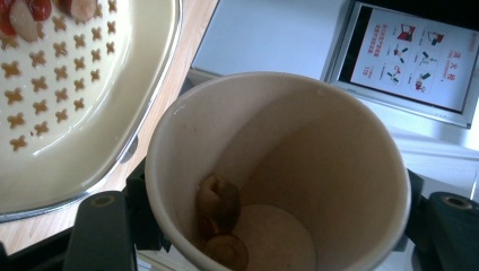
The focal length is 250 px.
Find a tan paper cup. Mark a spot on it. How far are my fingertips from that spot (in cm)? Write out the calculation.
Where the fingertips would meet: pixel (258, 149), depth ≈ 11.2 cm
Tan paper cup: pixel (268, 129), depth ≈ 11.6 cm
Ahead = object depth − fingertip depth = 11.6 − 11.2 = 0.4 cm
Right of the fingertips ≈ 0.5 cm
Down from the fingertips ≈ -0.9 cm
Straight-line distance = √(ahead² + right² + down²) = √(0.4² + 0.5² + (-0.9)²) = 1.1 cm
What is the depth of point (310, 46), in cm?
149.4
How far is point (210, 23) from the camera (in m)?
1.614
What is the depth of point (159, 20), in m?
0.147
